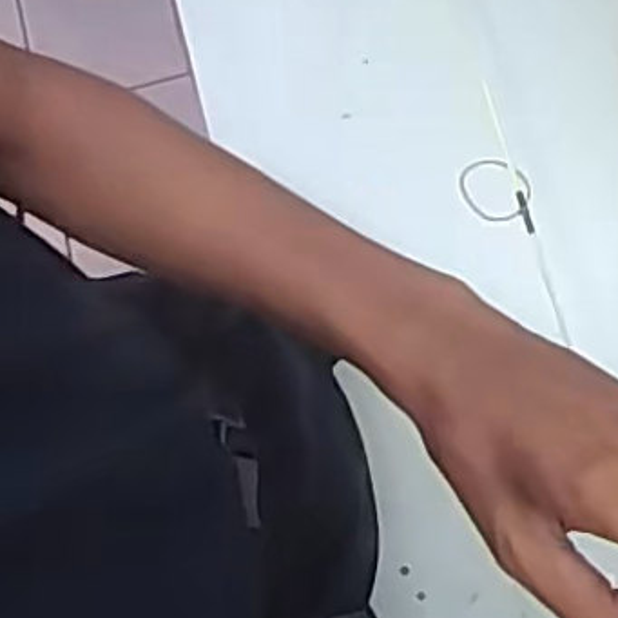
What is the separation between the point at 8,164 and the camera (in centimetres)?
45.8

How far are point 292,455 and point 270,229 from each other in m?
0.163

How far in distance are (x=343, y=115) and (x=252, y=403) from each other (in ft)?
1.005

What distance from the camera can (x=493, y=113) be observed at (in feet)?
2.464

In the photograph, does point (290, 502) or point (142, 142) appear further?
point (290, 502)

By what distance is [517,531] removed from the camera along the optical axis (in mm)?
349

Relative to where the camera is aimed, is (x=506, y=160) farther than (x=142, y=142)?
Yes

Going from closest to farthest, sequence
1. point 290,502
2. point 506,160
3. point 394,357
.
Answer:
point 394,357
point 290,502
point 506,160

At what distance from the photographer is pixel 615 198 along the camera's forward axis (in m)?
0.734

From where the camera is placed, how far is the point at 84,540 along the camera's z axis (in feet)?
1.197

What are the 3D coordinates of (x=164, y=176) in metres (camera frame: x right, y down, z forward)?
(-0.057, -0.053, 0.424)

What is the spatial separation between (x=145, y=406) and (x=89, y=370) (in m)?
0.033

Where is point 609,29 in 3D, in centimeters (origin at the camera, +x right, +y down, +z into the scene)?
(22.2, -20.7, 74.0)

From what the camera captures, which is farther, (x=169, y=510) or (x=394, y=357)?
(x=169, y=510)

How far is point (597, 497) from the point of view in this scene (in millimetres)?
315

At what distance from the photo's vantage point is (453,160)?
747 mm

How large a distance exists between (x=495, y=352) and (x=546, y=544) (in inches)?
2.71

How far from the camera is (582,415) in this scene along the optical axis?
1.107 feet

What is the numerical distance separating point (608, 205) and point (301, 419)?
31.7 centimetres

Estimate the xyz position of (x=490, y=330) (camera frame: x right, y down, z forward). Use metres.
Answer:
(0.067, 0.008, 0.382)

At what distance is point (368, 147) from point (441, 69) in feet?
0.263

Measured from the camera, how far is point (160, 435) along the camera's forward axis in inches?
16.81

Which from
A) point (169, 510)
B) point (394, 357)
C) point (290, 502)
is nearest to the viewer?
point (394, 357)
